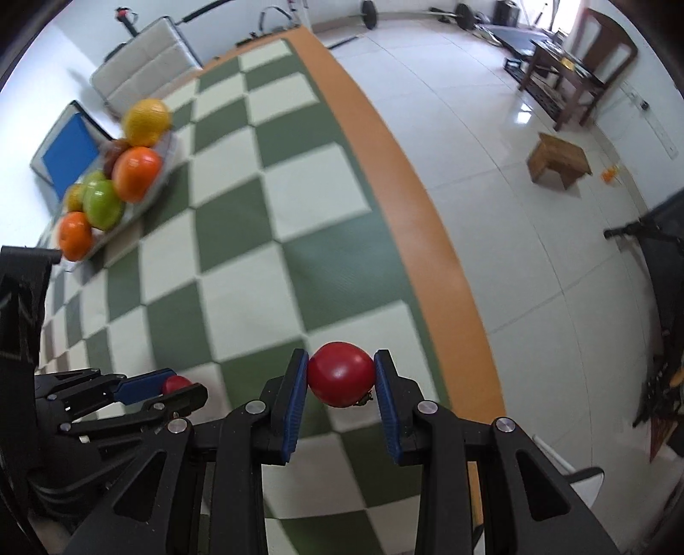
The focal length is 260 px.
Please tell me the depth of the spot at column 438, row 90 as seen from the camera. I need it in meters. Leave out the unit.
1.080

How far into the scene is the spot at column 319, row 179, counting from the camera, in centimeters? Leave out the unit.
21.2

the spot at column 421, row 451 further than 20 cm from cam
no

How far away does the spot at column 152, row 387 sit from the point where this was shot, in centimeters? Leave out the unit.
15.4

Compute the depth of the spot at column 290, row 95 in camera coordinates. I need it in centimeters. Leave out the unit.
24.1

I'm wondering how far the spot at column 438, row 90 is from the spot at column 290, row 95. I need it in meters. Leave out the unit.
1.359

